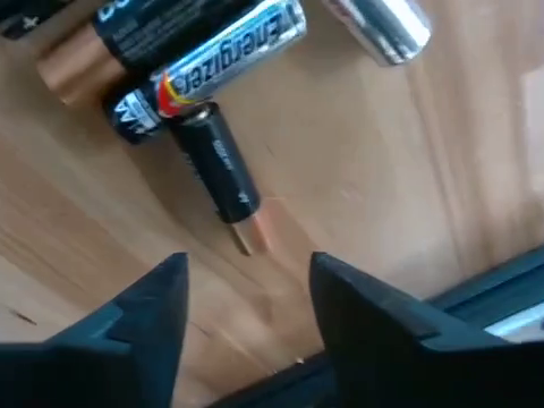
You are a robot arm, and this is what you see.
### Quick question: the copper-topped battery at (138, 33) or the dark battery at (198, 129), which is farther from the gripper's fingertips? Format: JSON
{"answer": "copper-topped battery"}

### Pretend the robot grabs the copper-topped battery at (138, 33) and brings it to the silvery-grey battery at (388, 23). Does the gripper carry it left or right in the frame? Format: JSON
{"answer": "right"}

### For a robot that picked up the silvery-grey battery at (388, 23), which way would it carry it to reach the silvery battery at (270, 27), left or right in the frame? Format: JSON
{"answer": "left"}

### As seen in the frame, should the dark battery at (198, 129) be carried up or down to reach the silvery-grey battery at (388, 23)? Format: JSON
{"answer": "up"}

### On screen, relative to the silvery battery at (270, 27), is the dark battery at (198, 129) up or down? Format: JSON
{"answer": "down"}

